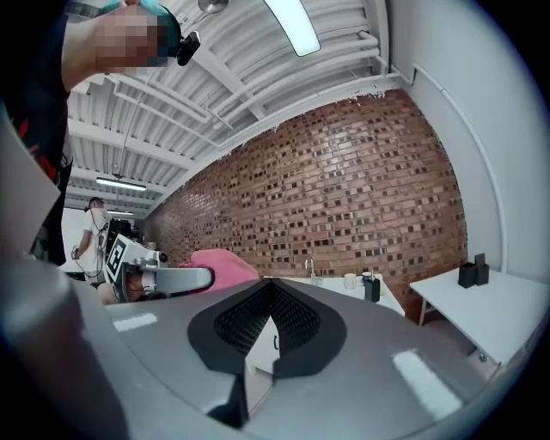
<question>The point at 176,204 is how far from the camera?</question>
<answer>103 inches</answer>
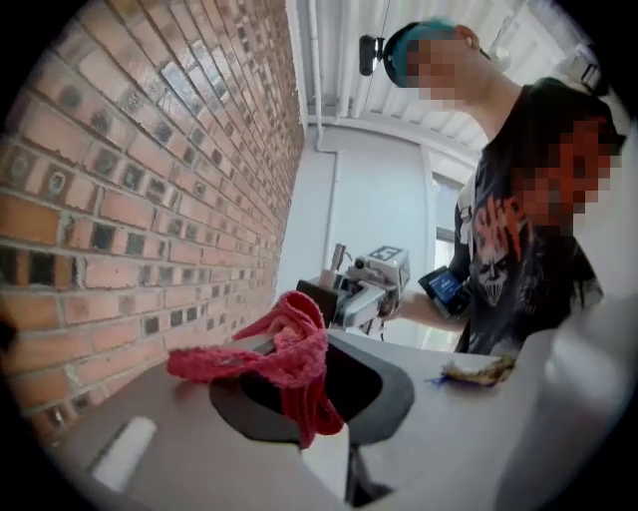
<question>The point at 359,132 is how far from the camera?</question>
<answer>56 inches</answer>
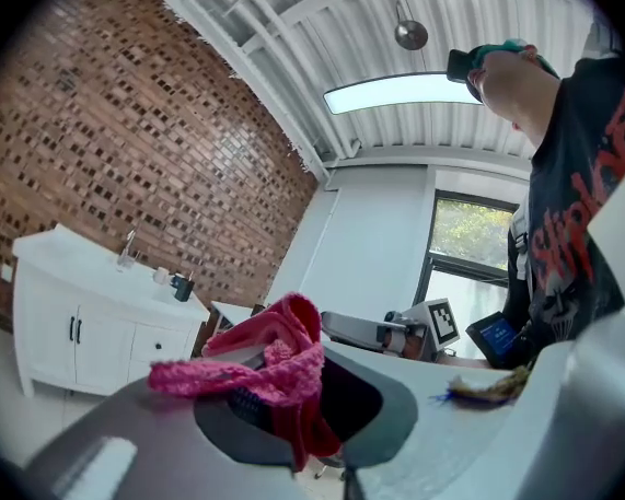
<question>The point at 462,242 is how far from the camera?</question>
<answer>47 inches</answer>
